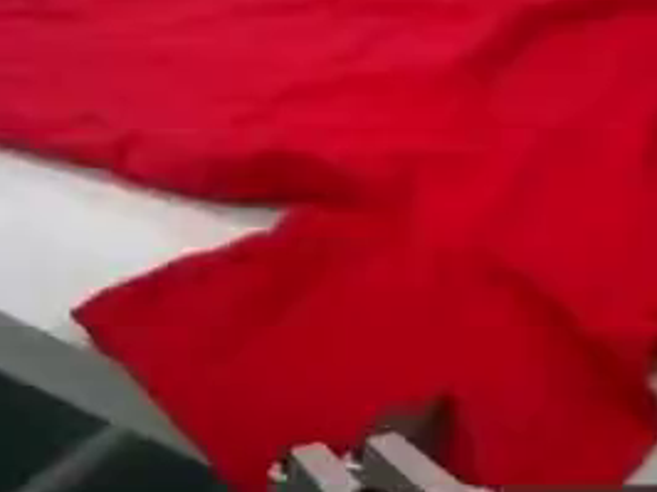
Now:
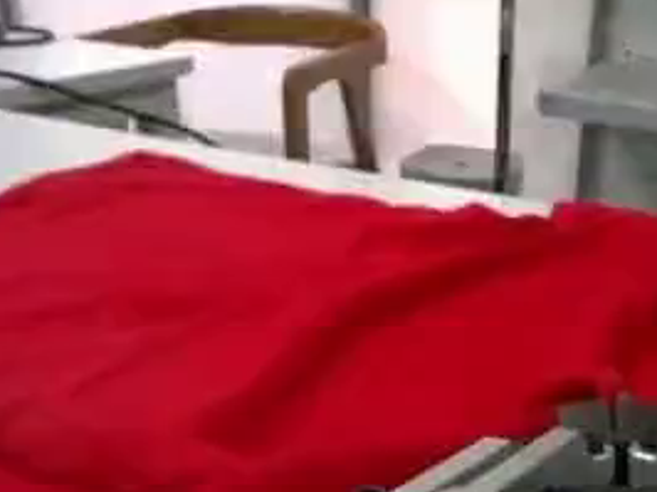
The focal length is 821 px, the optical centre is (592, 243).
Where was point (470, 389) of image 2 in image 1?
[616, 68]
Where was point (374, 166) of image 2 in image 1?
out of view
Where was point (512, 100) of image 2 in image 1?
out of view
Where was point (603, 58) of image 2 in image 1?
out of view
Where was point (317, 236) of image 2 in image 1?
out of view
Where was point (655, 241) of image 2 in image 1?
out of view
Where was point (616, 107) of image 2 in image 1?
out of view
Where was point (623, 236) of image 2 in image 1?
out of view
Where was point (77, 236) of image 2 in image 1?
out of view
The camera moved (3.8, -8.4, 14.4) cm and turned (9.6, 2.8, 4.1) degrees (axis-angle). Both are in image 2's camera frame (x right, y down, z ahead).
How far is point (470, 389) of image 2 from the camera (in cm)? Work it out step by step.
Same point in image 1: (616, 68)
Lens distortion: small
Corrected for the turn = (616, 68) rotated by (-9.6, -2.8, -4.1) degrees = (568, 208)
Parallax in y = 208 - 389 = -181 px
Pixels from centre = 208 - 243 = -35 px
Depth = (focal length * move down - pixels from centre * move ahead) / parallax = (821 * (-8.4) - (-35) * 14.4) / (-181) = (-6896.4 - (-504)) / (-181) = -6392.4 / (-181) = 35.3 cm
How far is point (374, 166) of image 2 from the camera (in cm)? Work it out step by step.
Same point in image 1: out of view, so can't triangulate
Estimated depth ≈ 178.3 cm
